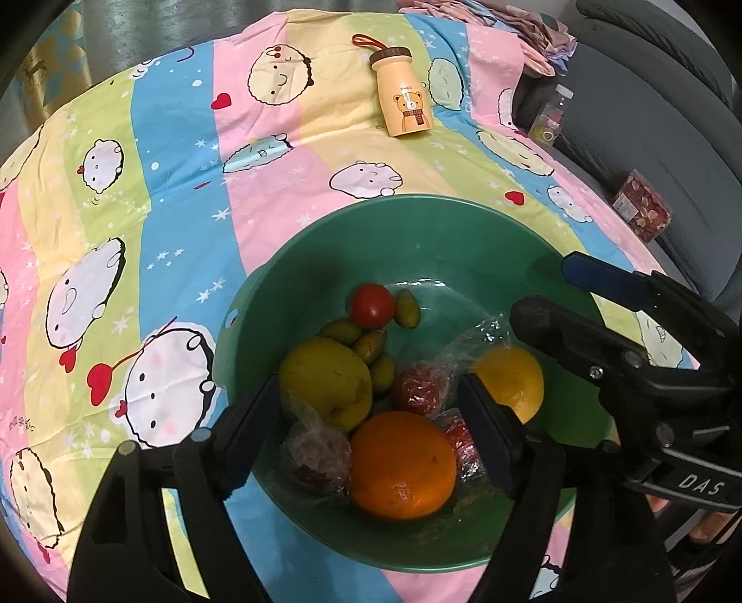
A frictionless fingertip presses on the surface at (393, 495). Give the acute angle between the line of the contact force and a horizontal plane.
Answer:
Approximately 79°.
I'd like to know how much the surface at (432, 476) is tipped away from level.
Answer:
Approximately 22°.
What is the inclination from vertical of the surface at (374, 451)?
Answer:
Approximately 72°.
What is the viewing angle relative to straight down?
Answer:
Approximately 31°.
